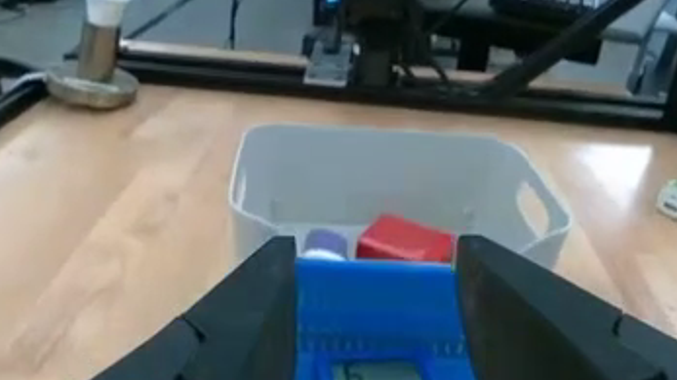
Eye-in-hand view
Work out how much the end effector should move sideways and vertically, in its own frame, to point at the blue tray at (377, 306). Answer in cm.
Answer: 2.3 cm to the right; 14.4 cm down
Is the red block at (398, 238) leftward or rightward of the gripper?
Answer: Right
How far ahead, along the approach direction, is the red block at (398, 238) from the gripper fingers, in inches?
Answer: Roughly 11.0 in
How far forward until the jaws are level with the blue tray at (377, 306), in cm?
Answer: Roughly 19.8 cm
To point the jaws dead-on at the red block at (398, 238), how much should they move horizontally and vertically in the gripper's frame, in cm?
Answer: 4.4 cm to the right; 14.5 cm down
